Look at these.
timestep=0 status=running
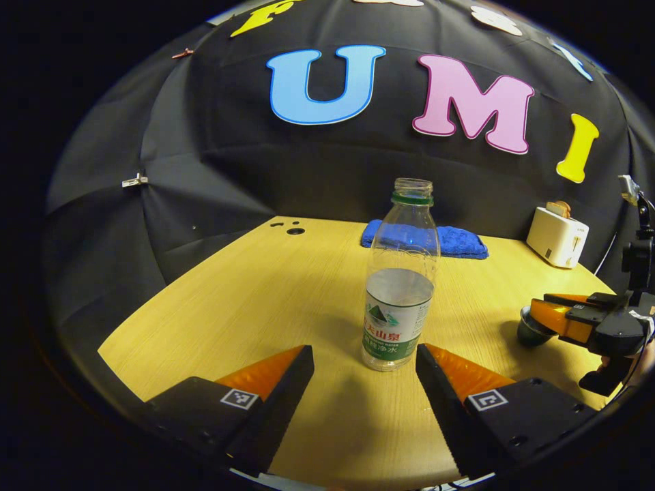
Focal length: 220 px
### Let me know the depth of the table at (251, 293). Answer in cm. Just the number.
36.0

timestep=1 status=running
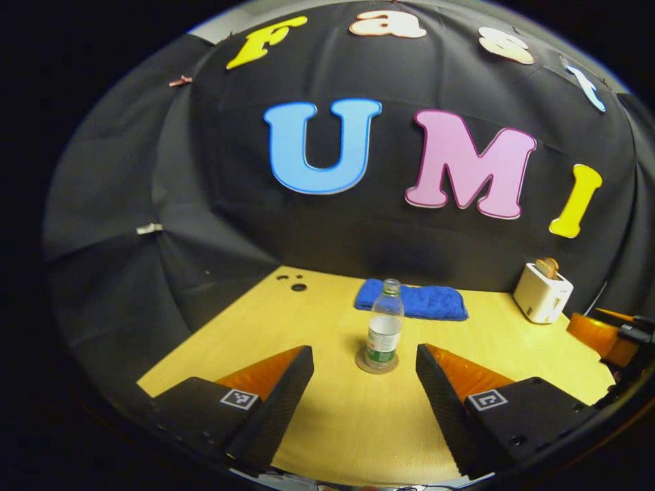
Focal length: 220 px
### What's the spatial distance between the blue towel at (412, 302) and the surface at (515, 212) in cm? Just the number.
44.5

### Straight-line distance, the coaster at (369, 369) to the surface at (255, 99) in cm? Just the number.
86.8

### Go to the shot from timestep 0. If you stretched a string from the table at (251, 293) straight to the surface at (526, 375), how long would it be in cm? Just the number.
45.6

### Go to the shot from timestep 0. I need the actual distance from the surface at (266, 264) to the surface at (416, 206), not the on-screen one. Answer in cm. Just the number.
37.4

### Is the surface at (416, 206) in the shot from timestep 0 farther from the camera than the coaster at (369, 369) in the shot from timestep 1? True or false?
false

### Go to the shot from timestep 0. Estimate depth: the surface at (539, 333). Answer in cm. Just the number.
16.5

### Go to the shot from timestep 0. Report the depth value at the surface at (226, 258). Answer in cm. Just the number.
47.2

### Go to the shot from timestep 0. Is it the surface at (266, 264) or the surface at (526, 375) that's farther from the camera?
surface at (266, 264)

